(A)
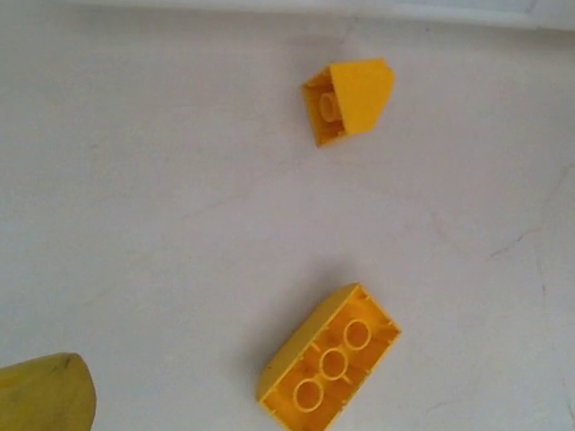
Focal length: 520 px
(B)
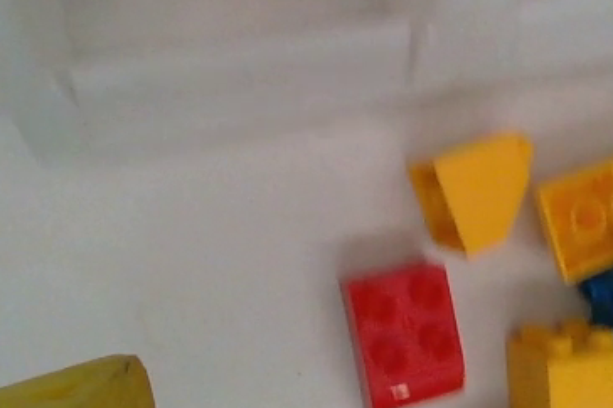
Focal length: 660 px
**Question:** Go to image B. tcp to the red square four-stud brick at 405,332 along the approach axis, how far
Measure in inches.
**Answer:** around 3.6 inches

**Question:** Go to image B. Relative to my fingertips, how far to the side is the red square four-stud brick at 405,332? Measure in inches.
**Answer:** right 0.1 inches

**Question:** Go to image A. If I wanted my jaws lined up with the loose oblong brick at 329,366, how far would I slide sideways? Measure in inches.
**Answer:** left 0.3 inches

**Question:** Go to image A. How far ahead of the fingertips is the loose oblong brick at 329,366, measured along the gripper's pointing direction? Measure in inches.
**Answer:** around 3.7 inches

